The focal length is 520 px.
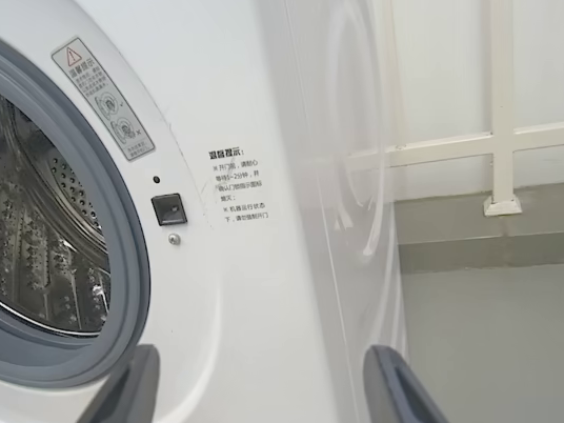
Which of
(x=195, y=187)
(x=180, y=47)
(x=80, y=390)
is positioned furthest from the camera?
(x=80, y=390)

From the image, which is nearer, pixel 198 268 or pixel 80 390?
pixel 198 268

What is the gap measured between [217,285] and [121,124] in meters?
0.123

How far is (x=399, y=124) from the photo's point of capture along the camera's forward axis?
3.638ft

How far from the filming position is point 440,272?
1081mm

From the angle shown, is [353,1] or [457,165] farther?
[457,165]

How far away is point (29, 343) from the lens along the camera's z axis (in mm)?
504

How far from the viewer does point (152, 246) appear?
14.50 inches

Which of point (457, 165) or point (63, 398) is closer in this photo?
point (63, 398)

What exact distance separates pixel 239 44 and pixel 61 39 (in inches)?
4.78

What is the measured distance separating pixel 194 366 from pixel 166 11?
10.05 inches

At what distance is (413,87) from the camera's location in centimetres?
108.7

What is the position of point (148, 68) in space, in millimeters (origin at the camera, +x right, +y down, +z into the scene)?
(-76, -80, 297)

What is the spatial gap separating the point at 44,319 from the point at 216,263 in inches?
12.62

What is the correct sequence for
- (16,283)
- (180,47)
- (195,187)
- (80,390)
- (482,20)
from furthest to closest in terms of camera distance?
(482,20) > (16,283) > (80,390) > (195,187) > (180,47)

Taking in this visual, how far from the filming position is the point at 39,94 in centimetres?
33.8

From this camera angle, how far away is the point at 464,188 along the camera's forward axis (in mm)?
1160

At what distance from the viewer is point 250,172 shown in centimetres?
30.5

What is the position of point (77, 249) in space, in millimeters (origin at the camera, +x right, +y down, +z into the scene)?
(-291, 54, 712)

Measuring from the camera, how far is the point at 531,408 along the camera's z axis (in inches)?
27.39

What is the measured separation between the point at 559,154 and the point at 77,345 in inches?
42.16

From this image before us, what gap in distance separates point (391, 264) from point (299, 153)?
0.389 meters

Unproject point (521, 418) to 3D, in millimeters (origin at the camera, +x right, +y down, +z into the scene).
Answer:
(320, 277, 685)
